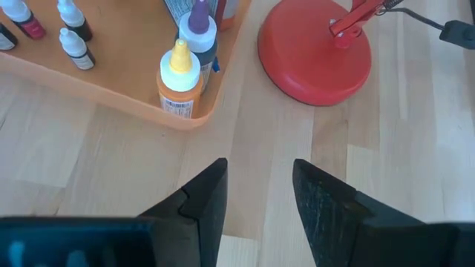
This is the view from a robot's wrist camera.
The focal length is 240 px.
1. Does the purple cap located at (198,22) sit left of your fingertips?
yes
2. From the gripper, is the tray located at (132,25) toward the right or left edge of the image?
left
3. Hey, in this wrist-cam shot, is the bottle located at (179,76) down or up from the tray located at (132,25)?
down
